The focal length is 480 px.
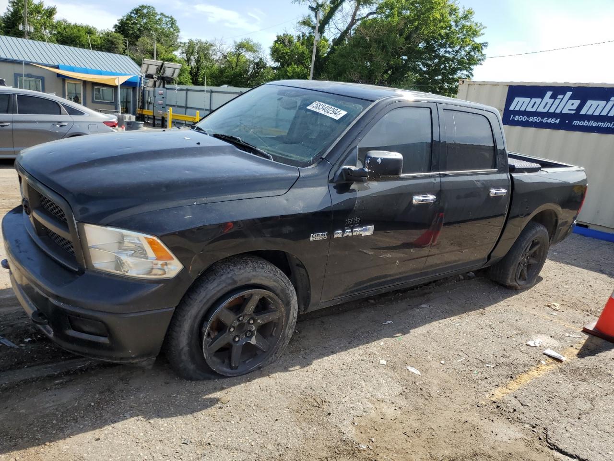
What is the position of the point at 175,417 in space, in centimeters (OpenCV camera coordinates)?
(-73, 103, 264)

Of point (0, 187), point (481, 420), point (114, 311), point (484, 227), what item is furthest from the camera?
point (0, 187)

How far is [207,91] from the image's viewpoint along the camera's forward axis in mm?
27250

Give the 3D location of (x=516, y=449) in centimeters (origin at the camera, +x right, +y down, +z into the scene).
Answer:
(123, 128, 279)

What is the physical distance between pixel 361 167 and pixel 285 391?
1.55 meters

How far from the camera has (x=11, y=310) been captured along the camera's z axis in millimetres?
3555

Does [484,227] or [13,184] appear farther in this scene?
[13,184]

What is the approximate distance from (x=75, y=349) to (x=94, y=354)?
106 millimetres

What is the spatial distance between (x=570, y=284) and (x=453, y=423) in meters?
3.87

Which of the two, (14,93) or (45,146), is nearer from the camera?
(45,146)

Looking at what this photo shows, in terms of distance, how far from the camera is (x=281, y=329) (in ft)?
10.3

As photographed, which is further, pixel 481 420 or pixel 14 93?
pixel 14 93

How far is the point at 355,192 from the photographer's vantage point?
3258mm

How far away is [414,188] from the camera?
3662 millimetres

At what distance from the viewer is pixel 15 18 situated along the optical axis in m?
71.4

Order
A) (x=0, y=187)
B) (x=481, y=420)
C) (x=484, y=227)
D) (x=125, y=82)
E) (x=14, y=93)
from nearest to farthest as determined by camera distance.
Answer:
(x=481, y=420) < (x=484, y=227) < (x=0, y=187) < (x=14, y=93) < (x=125, y=82)

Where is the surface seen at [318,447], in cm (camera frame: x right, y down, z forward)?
(6, 117, 258)

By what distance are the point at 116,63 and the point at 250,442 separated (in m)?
36.4

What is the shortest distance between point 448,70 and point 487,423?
43075 millimetres

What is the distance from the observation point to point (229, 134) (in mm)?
3689

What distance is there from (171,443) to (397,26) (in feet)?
140

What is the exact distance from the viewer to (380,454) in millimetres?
2590

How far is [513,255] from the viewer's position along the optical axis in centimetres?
513
